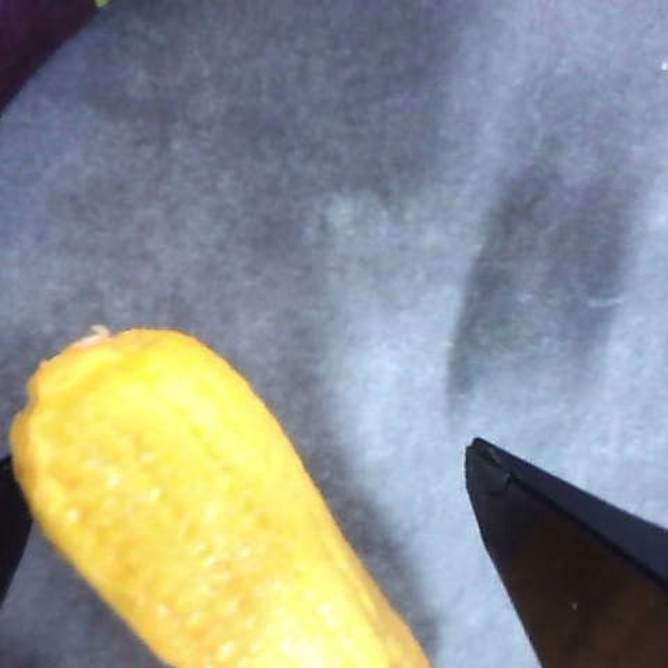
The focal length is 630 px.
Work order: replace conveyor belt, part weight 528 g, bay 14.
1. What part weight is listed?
The listed part weight is 528 g.
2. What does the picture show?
A bumpy yellow object, which looks like a squash or an ear of corn, lies on a grey surface near the dark tips of a gripper.
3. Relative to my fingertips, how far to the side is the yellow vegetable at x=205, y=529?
left by 0.8 cm
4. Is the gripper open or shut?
The gripper is open.
